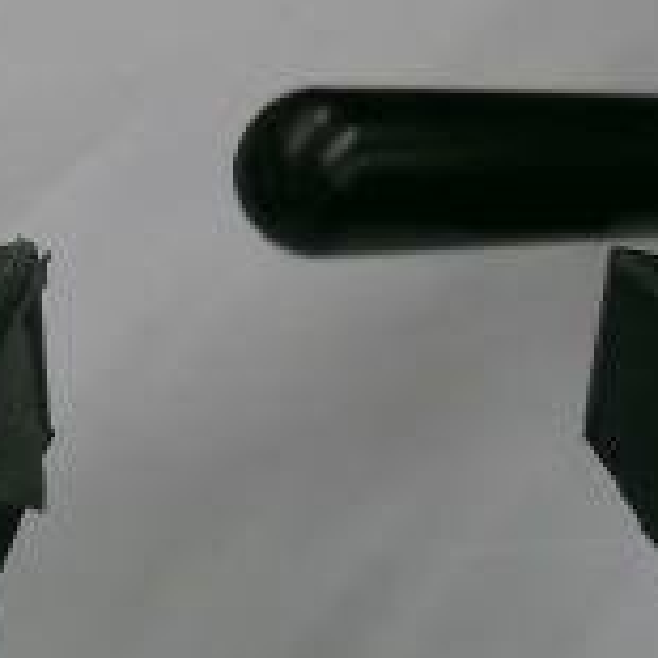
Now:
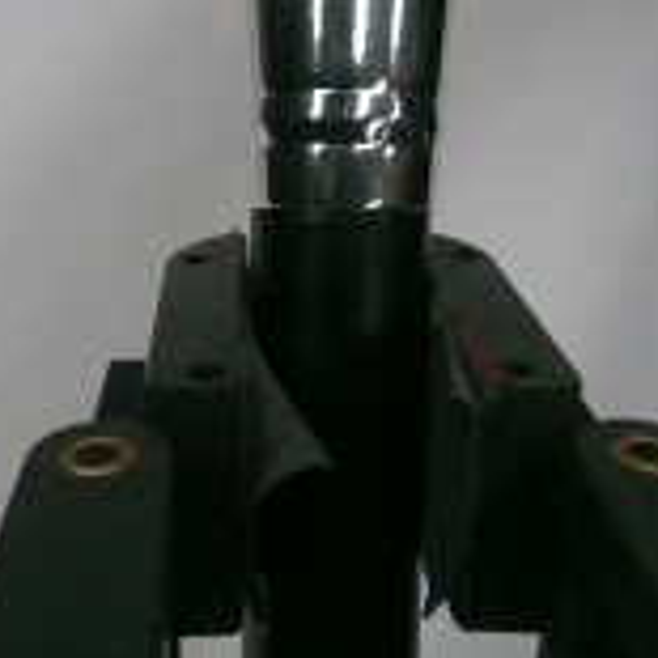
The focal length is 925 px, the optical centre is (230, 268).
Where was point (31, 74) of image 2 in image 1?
[170, 275]
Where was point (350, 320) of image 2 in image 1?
moved
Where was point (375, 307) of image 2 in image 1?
moved
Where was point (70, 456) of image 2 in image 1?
on the gripper
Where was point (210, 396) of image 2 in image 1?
on the gripper
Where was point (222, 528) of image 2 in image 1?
on the gripper
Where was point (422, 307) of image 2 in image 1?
on the gripper
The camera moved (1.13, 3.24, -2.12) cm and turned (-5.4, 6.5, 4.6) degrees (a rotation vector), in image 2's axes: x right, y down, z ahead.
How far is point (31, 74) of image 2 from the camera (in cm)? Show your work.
Same point in image 1: (170, 275)
Lens distortion: small
With the camera's turn undone = (170, 275) rotated by (5.4, -6.5, -4.6) degrees = (60, 196)
Disparity in y = 196 − 74 = 122 px
Pixels from centre = 196 − 268 = -72 px
Depth = (focal length × move down − pixels from centre × move ahead) / disparity = (925 × 3.24 − (-72) × (-2.12)) / 122 = (2997 − 152.64) / 122 = 2844.36 / 122 = 23.3 cm
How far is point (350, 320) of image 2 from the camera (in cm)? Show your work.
Same point in image 1: it moved, so can't triangulate
Depth by eye ≈ 8.9 cm
